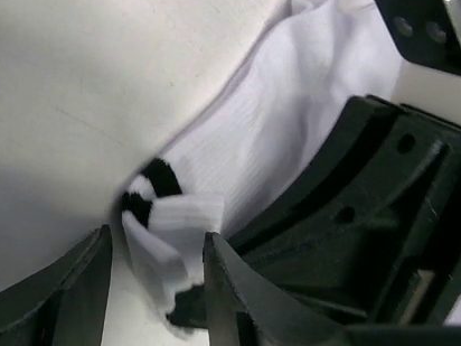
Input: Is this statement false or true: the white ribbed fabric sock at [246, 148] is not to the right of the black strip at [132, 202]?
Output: false
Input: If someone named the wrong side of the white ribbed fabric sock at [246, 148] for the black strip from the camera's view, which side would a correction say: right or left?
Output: left
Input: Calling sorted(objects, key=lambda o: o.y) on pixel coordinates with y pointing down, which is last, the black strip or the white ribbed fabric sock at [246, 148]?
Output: the black strip
